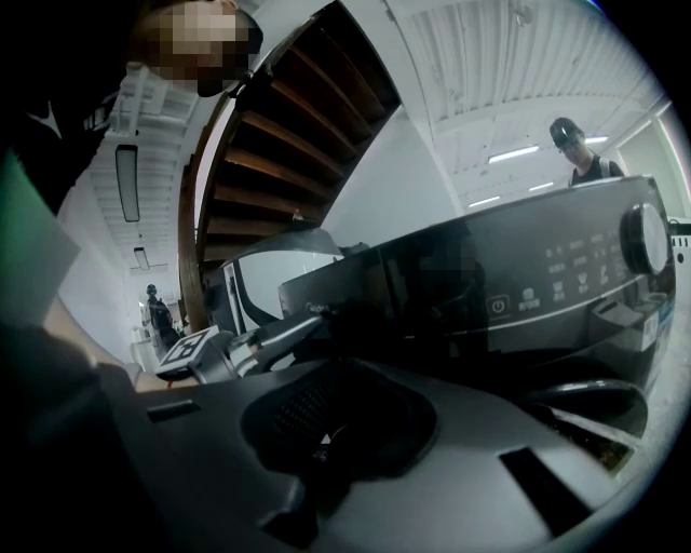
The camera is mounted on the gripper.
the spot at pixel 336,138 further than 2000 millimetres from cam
No
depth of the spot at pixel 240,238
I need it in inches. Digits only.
52.4
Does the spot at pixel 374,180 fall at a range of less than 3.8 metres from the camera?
Yes
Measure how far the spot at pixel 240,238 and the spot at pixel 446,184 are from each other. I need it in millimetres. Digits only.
2011
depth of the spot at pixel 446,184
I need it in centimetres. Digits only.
128.9
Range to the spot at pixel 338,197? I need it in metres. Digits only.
1.767
